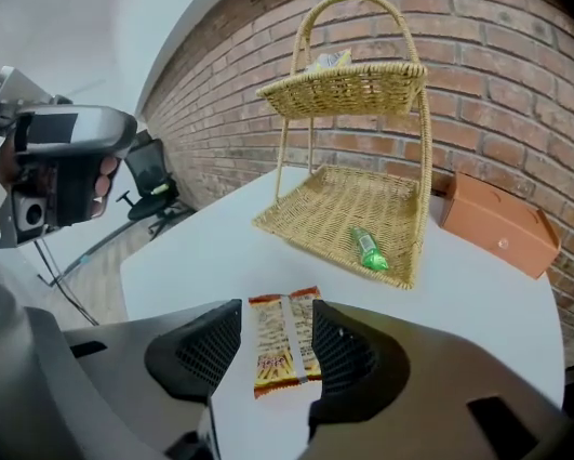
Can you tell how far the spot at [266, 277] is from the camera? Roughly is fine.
About 23 cm.
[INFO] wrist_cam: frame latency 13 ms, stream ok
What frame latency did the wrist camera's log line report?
The log line reported a frame latency of 13 ms.
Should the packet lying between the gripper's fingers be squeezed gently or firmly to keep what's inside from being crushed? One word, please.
Gently
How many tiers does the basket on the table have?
Two tiers
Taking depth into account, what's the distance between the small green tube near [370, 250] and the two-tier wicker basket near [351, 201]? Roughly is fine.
Straight line: 17 cm.
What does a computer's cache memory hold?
Frequently or recently used data
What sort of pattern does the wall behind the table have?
The wall has a pattern of reddish-brown bricks laid in rows with pale mortar lines.
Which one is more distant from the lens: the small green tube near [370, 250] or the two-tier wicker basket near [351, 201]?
The two-tier wicker basket, by depth.
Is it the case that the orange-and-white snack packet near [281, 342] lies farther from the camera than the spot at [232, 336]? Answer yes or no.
Yes
